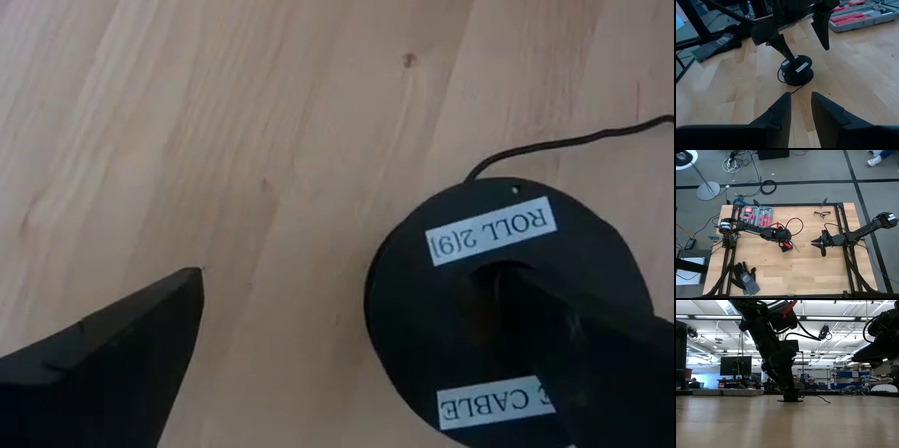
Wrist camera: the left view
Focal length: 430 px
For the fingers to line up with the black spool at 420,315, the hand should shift 0.016 metres to the right.
